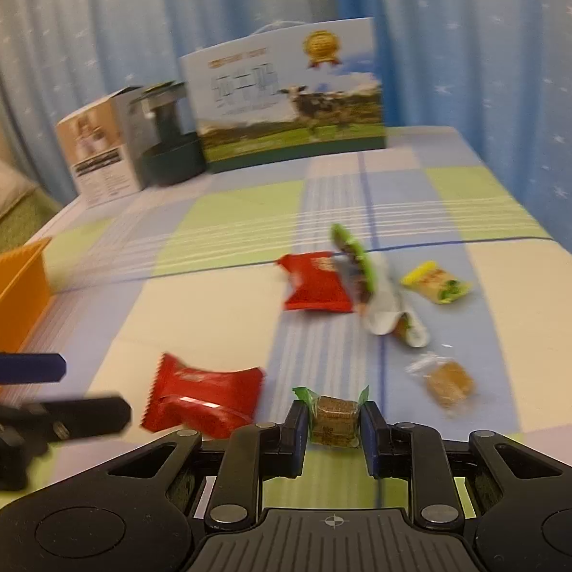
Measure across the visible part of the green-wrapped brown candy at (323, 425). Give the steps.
Actual span ≈ 2.0 cm
Edges: (320, 444), (330, 396)
Span in the image = √((330 − 320)² + (444 − 396)²) = 49 px
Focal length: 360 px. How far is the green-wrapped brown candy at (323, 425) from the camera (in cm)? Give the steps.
Depth = focal length × actual span / span in the image = 360 × 2.0 / 49 = 14.7 cm
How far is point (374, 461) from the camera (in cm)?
9.3
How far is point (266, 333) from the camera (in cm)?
24.3
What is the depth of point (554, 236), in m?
0.649
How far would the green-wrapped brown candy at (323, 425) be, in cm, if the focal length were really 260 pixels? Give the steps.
Depth = focal length × actual span / span in the image = 260 × 2.0 / 49 = 10.6 cm
